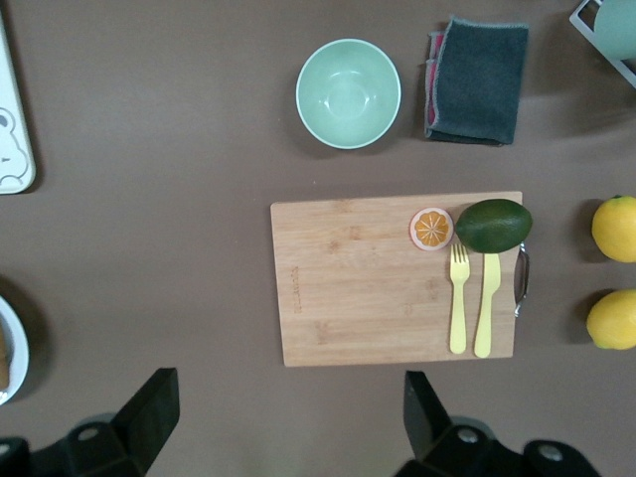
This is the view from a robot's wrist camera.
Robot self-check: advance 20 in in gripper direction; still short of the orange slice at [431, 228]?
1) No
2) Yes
1
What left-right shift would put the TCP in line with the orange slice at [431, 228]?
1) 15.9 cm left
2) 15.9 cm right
2
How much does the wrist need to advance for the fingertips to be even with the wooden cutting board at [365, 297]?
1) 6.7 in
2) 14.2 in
2
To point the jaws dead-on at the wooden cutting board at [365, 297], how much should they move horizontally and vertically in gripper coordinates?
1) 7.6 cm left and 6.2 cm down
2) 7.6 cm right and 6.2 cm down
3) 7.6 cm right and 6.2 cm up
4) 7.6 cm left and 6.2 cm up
2
